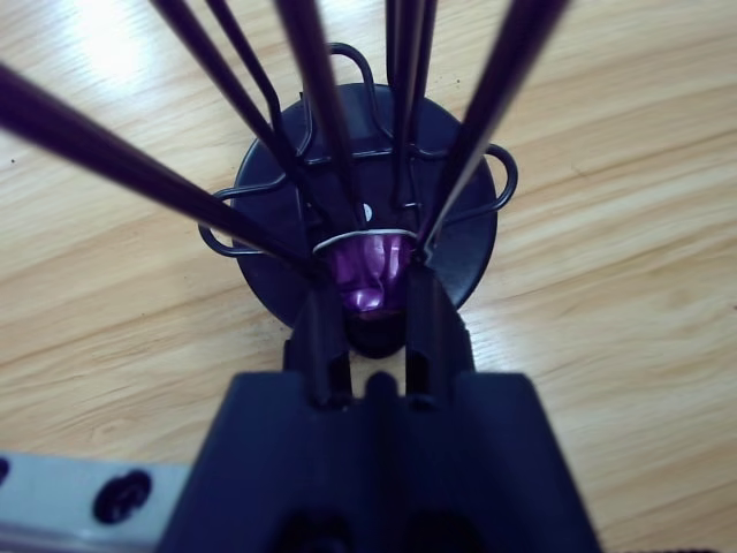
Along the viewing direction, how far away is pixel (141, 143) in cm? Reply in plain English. Pixel (141, 143) lies at roughly 15.5 cm from the camera.
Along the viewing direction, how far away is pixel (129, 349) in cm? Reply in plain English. Pixel (129, 349) lies at roughly 15.1 cm from the camera.
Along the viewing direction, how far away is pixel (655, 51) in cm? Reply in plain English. Pixel (655, 51) lies at roughly 14.8 cm from the camera.
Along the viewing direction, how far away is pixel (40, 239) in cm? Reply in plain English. Pixel (40, 239) lies at roughly 15.5 cm from the camera.
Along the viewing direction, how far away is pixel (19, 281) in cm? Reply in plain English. Pixel (19, 281) lies at roughly 15.5 cm from the camera.
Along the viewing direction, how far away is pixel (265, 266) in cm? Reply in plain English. Pixel (265, 266) lies at roughly 14.3 cm from the camera.
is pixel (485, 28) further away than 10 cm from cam yes
